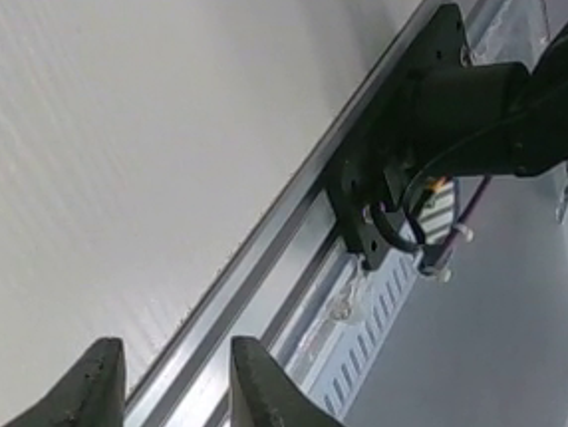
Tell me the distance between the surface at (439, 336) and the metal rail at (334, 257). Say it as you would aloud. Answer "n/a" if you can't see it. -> Fifteen centimetres.
